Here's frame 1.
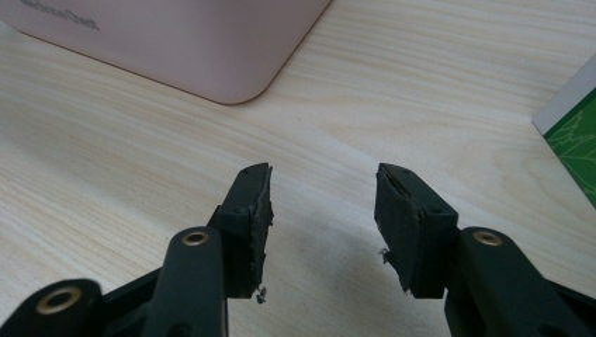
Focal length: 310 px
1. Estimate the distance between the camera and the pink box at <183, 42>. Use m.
That's 0.130 m.
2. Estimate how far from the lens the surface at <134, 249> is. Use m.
Approximately 0.125 m.
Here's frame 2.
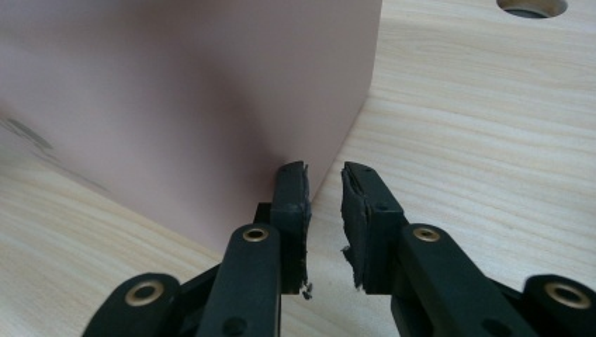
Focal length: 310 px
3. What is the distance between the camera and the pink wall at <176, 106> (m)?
It's roughly 0.065 m from the lens.
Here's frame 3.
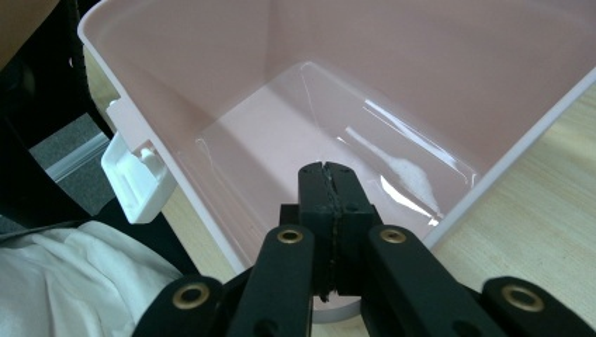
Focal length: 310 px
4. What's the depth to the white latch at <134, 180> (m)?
Its depth is about 0.137 m.
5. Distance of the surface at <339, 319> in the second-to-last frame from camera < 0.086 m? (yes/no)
no
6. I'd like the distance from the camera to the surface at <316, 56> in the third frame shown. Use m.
Roughly 0.295 m from the viewpoint.
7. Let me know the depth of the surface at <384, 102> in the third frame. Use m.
Its depth is about 0.265 m.
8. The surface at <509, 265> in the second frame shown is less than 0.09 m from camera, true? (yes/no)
no
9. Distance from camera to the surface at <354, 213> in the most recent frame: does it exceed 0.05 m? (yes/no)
yes
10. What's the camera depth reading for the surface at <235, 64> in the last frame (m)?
That's 0.261 m.
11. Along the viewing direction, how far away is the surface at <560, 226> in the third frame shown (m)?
It's roughly 0.190 m from the lens.
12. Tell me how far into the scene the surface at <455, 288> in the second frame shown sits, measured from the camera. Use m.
0.054 m.
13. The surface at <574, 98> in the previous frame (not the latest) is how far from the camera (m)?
Approximately 0.185 m.
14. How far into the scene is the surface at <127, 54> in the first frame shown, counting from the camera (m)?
Roughly 0.162 m from the viewpoint.
